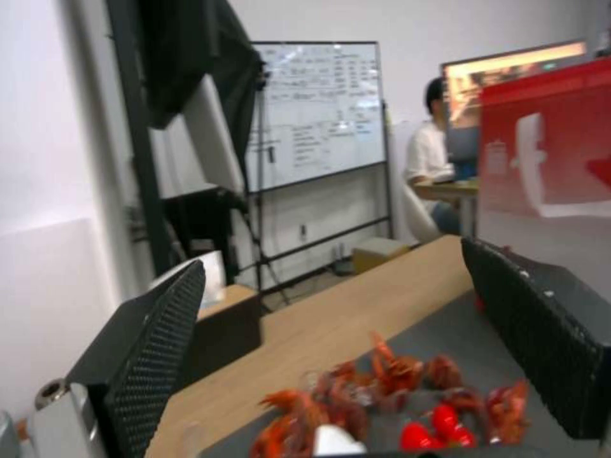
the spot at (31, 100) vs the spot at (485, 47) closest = spot at (31, 100)
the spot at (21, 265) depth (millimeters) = 429
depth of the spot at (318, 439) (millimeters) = 311
